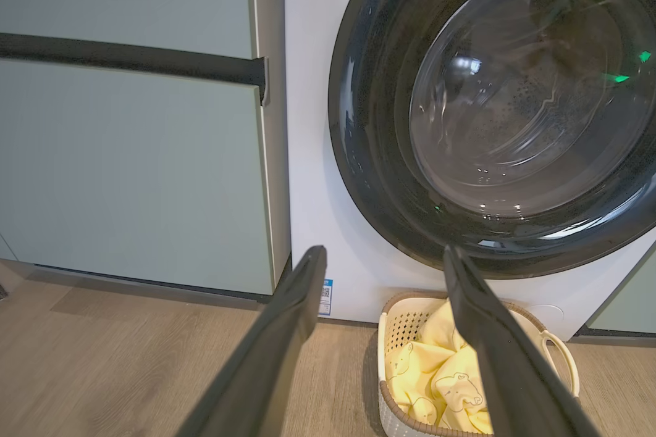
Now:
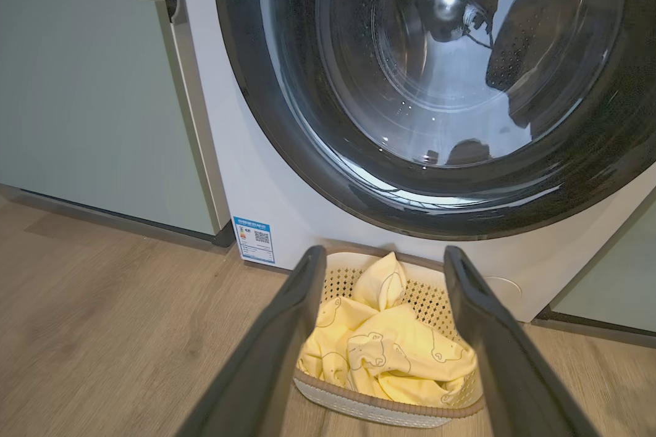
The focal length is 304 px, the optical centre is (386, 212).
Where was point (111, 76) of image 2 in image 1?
[194, 156]
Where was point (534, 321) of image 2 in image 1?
[571, 339]
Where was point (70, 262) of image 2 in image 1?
[112, 339]
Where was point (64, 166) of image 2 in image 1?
[114, 242]
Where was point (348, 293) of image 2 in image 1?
[413, 336]
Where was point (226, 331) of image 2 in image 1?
[296, 391]
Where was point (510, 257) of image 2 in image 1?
[556, 286]
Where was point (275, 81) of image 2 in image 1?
[371, 159]
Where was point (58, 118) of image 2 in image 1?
[120, 197]
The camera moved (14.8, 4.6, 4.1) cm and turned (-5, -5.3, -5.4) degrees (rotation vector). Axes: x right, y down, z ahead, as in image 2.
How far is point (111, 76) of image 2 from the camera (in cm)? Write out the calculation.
Match in image 1: (194, 156)
Lens distortion: too large to triangulate
Depth ≈ 38.0 cm
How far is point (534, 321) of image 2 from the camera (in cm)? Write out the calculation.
Match in image 1: (571, 339)
Lens distortion: small
Without the rotation = (571, 339) rotated by (5, 5.3, 5.4) degrees = (592, 334)
Disparity in x = 592 − 534 = 58 px
Pixels from centre = 592 − 386 = 206 px
Depth = (focal length × move right − pixels from centre × move ahead) / disparity = (304 × 14.8 − 206 × 4.1) / 58 = (4499.2 − 844.6) / 58 = 3654.6 / 58 = 63.0 cm
